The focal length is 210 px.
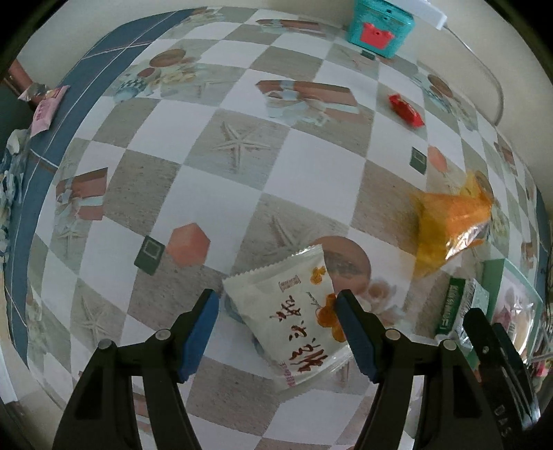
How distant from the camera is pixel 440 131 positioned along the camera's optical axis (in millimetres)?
170

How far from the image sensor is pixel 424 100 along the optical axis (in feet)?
0.580

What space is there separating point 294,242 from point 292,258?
0.067 feet

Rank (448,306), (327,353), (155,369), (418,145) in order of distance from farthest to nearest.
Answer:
(418,145) > (448,306) > (327,353) > (155,369)

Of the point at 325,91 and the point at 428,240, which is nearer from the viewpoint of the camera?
the point at 428,240

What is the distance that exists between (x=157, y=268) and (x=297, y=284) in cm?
9.8

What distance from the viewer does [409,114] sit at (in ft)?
0.495

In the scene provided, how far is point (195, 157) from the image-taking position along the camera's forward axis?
0.479ft

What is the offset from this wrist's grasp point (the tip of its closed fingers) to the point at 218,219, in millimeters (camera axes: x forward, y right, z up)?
(10, -39, 47)

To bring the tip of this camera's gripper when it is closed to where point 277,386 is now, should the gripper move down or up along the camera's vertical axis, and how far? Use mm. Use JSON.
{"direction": "down", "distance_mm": 72}

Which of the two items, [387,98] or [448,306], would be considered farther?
[387,98]

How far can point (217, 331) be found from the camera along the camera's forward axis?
0.130 meters

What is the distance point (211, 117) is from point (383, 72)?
216 millimetres

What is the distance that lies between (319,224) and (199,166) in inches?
3.84

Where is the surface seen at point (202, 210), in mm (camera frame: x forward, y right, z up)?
(141, -51, 19)

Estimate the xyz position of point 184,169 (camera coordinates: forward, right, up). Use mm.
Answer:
(144, -69, 51)

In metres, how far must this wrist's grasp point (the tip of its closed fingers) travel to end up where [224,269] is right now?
0.037

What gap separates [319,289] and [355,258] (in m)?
0.045

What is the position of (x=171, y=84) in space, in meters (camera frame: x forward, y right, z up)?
(0.157, -0.108, 0.158)

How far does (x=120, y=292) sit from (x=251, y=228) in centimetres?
11.4

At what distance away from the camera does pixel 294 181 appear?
0.485ft

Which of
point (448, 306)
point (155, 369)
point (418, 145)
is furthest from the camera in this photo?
point (418, 145)

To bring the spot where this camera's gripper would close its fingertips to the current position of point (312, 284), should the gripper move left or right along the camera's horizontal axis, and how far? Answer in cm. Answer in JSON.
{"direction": "right", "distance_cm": 2.1}

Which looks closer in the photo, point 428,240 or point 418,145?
point 428,240

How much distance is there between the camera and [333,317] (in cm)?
11.2

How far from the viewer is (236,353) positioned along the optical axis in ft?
0.420

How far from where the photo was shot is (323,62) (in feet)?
0.565
